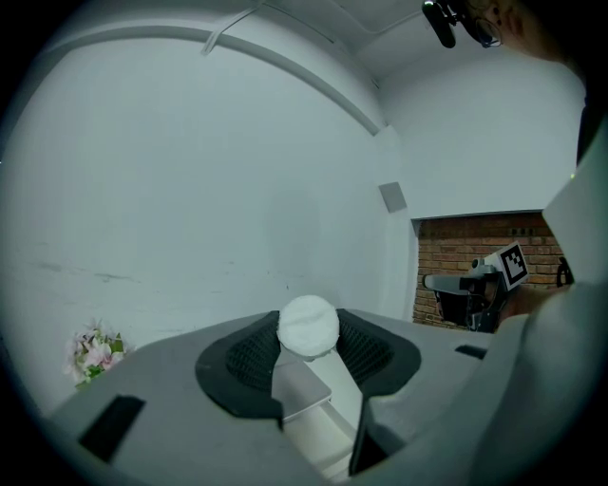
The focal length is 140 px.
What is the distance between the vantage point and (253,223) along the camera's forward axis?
446 millimetres

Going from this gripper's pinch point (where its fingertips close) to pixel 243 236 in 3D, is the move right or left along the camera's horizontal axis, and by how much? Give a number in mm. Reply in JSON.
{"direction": "left", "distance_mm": 201}

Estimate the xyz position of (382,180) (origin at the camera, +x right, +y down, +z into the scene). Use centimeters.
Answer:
(54.4, -43.7, 89.9)

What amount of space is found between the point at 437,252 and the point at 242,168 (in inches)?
51.06

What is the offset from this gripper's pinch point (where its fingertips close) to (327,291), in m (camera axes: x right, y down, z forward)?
(0.091, 0.171, 0.515)

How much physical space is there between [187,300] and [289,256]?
14.04 inches

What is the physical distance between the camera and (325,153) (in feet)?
2.083

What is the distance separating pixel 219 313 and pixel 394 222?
1150mm

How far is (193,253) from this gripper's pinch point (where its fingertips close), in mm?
397

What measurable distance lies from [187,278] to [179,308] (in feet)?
0.303

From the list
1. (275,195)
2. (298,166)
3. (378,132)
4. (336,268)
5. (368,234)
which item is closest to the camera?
(275,195)

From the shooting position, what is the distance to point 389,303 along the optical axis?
92.0cm

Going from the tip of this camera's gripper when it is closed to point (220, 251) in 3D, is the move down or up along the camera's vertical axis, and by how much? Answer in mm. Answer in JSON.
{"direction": "up", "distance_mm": 28}

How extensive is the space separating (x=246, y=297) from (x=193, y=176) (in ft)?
1.336

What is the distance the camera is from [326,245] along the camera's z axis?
2.050 ft

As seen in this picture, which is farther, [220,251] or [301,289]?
[301,289]

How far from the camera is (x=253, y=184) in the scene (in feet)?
1.450

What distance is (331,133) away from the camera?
0.665 m

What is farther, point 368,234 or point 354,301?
point 368,234

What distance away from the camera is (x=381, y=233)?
92.2cm

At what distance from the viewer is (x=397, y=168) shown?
82.0cm

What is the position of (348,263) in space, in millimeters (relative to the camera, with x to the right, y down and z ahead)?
(218, 108, 710)

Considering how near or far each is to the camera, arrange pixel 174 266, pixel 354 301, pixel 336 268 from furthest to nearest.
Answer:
pixel 354 301 → pixel 336 268 → pixel 174 266

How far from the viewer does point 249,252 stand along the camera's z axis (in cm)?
43.8

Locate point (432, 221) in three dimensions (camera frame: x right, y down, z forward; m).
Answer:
(0.974, -0.159, 0.882)

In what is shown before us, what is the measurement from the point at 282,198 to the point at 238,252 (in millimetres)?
241

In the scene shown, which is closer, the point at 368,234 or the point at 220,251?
the point at 220,251
